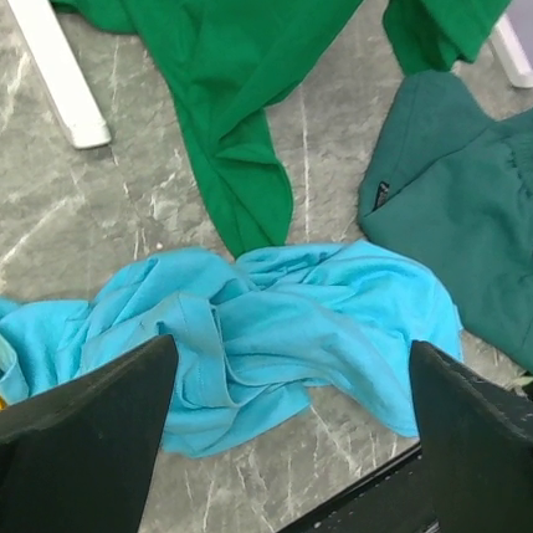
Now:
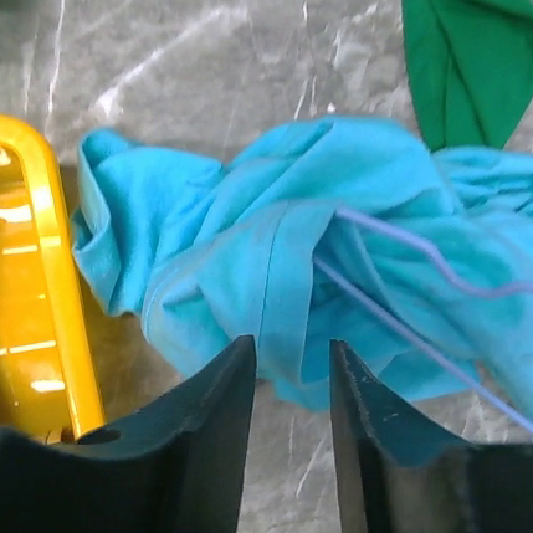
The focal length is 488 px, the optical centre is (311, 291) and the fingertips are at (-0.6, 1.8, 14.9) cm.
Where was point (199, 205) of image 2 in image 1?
[80, 331]
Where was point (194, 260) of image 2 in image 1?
[86, 366]
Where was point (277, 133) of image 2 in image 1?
[123, 272]
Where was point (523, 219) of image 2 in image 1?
[305, 286]
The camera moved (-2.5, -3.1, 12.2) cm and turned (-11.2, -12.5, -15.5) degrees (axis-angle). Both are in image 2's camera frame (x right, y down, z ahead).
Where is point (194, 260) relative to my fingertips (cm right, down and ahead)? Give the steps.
Same point in image 1: (86, 366)
Lens distortion: small
Corrected for the turn = (86, 366) rotated by (11.2, 12.5, 15.5) degrees = (206, 224)
Disparity in y = 224 − 260 = -36 px
Pixels from centre = 224 − 291 = -67 px
Depth = (focal length × move down − pixels from centre × move ahead) / disparity = (488 × (-3.1) − (-67) × 12.2) / (-36) = (-1512.8 − (-817.4)) / (-36) = -695.4 / (-36) = 19.3 cm
Right of the camera = (x − centre x) × depth / focal length = (194 − 311) × 19.3 / 488 = -4.6 cm
Down from the camera = (y − centre y) × depth / focal length = (260 − 291) × 19.3 / 488 = -1.2 cm
From the fingertips = (right, down, depth) − fingertips = (-4.6, -1.2, 19.3) − (-0.6, 1.8, 14.9) = (-4.0, -3.0, 4.4) cm
Is that point where the fingertips would close? no
